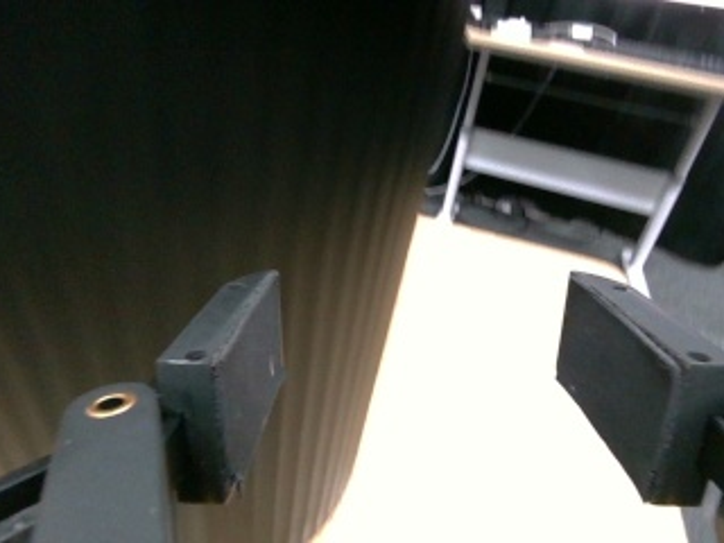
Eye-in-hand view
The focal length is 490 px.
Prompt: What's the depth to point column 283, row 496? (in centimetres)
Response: 19.5 centimetres

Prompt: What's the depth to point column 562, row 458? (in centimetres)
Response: 30.0 centimetres

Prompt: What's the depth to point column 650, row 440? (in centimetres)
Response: 7.2 centimetres

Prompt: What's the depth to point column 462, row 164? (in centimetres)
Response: 184.2 centimetres

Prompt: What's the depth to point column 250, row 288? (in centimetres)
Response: 9.0 centimetres

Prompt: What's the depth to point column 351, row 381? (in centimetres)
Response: 19.1 centimetres

